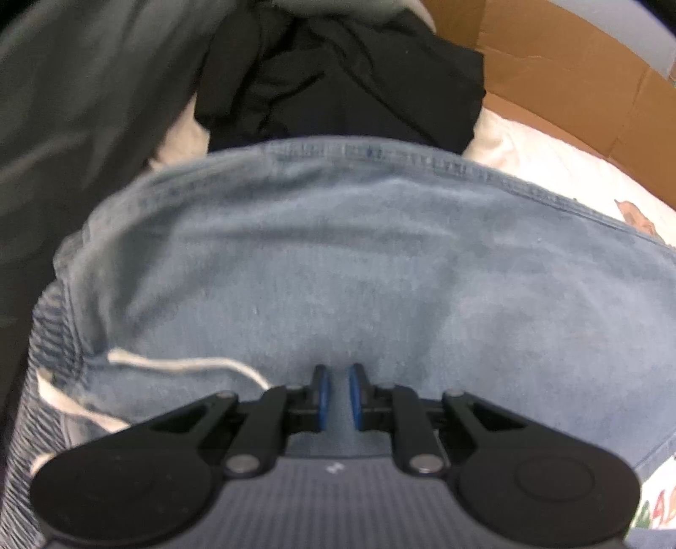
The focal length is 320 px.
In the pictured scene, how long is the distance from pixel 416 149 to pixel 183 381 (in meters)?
0.210

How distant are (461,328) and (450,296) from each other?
0.75 inches

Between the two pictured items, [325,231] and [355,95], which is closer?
[325,231]

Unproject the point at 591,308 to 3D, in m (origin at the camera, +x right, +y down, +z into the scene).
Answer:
(0.191, 0.016, 0.179)

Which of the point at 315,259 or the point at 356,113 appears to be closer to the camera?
the point at 315,259

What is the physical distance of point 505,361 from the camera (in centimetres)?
15.6

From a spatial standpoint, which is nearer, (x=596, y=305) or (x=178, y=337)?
(x=178, y=337)

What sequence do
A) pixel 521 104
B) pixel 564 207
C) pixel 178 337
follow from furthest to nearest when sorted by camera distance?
1. pixel 521 104
2. pixel 564 207
3. pixel 178 337

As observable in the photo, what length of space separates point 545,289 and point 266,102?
0.252 meters

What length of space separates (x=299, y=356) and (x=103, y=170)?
22.4 cm

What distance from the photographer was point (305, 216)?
0.174 metres

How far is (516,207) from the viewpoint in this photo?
213mm

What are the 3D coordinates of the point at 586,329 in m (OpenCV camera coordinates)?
(0.177, 0.030, 0.170)

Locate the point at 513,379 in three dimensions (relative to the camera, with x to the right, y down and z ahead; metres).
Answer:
(0.098, 0.052, 0.152)

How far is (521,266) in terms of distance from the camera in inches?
7.39

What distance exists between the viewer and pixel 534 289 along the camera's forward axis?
181 millimetres

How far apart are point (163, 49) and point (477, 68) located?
295 mm

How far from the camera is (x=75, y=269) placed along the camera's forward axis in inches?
5.52

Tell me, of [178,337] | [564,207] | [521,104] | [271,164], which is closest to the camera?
[178,337]

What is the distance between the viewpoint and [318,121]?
0.683 ft

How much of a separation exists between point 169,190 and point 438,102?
0.731 ft

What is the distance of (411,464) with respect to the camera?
2.30 inches

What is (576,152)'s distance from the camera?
287 millimetres
